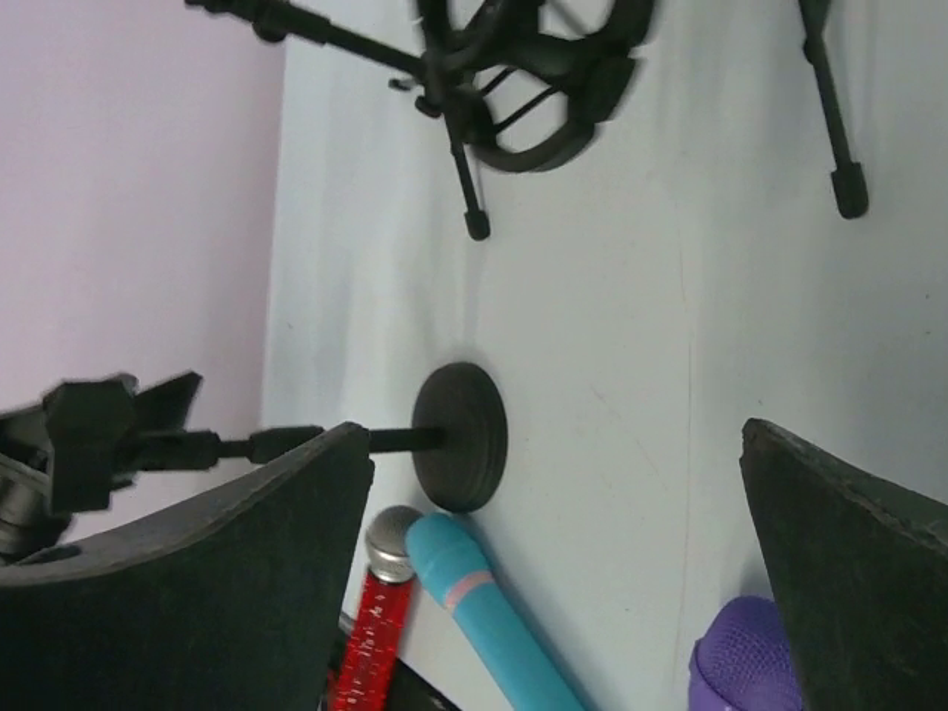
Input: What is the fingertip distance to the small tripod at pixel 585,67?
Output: 0.086m
